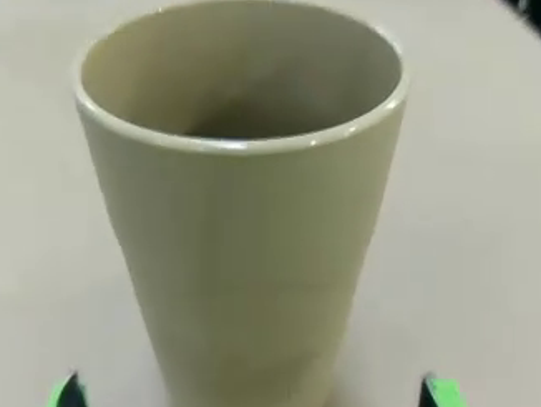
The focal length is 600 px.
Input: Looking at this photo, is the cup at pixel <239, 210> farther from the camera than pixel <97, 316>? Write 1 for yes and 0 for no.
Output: 0
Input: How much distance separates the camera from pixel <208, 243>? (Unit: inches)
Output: The depth is 5.4 in.
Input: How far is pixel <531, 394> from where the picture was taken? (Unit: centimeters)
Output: Around 24.9 cm.
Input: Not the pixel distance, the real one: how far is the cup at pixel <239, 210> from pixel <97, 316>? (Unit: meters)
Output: Around 0.180 m, point to point.
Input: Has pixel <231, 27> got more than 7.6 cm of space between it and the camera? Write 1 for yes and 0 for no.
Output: 1
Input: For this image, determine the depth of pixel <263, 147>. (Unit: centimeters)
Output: Looks like 12.0 cm.
